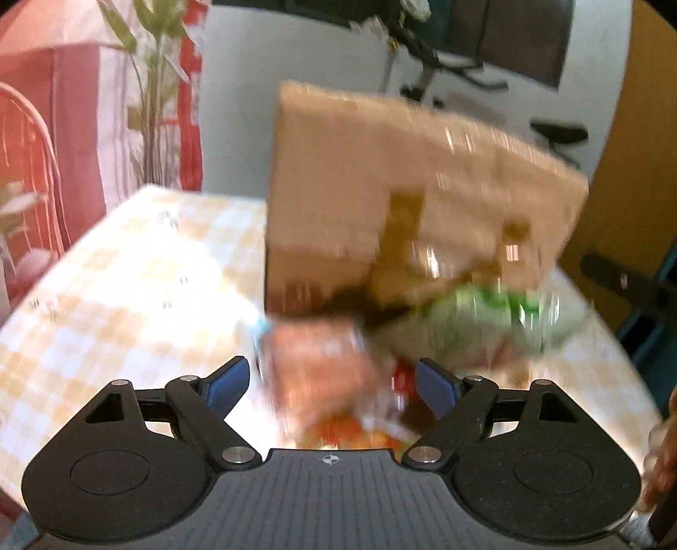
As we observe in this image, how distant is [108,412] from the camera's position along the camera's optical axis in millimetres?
72

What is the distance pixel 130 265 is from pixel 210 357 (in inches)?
7.47

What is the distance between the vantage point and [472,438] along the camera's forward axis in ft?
0.22

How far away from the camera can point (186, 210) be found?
478mm

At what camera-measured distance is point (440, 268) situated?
0.27 m

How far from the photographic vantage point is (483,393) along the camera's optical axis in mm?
85

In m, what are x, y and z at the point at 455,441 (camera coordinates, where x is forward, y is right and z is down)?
(0.062, 0.029, 0.036)

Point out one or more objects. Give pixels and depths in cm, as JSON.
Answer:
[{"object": "brown cardboard box", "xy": [406, 186], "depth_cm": 23.0}, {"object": "table", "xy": [106, 288], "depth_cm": 30.9}]

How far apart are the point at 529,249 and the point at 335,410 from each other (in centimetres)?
22.8

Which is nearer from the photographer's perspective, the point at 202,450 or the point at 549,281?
the point at 202,450

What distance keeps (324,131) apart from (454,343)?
0.605 ft

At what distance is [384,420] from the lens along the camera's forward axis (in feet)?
0.81

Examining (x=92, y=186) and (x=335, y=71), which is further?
(x=335, y=71)

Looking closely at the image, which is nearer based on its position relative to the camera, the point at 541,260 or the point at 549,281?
the point at 541,260

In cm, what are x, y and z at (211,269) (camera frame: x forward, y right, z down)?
(36.9, -14.7, -1.9)

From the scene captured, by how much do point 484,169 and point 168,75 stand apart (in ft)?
2.19

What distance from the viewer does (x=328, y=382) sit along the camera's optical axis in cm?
22.5

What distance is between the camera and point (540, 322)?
0.679 feet
